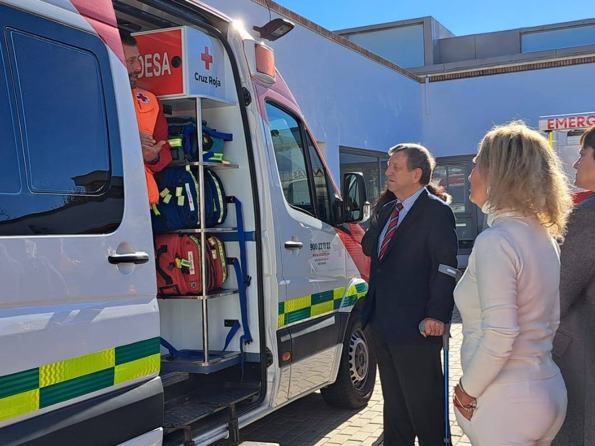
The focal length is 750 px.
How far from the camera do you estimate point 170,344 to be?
14.7 ft

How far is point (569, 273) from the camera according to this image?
2687 mm

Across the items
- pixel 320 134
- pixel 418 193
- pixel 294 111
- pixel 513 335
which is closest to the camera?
pixel 513 335

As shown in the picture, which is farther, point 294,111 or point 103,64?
point 294,111

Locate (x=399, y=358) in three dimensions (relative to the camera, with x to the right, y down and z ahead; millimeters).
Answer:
(535, 721, 4047)

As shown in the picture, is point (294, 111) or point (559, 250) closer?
point (559, 250)

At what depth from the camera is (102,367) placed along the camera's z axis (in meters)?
2.65

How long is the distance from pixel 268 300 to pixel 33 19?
7.20 ft

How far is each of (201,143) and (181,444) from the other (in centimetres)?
158

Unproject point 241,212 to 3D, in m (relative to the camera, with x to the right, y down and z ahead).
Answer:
(-0.33, -0.06, 4.33)

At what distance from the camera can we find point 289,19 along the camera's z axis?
1095 centimetres

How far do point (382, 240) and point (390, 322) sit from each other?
0.45m

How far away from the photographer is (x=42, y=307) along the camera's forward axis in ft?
7.86

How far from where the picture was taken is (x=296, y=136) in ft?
16.3

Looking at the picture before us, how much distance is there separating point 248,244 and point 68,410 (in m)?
1.95

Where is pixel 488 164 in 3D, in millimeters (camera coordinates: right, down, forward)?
(611, -189, 2484)

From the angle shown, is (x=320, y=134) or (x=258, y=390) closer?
(x=258, y=390)

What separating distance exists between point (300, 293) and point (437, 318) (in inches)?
39.1

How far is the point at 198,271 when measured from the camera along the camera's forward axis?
13.6 feet

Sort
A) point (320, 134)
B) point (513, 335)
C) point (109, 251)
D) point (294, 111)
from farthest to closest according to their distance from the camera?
1. point (320, 134)
2. point (294, 111)
3. point (109, 251)
4. point (513, 335)

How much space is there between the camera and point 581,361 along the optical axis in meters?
2.73

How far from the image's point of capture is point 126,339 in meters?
2.79

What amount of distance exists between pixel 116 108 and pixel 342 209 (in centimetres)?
264
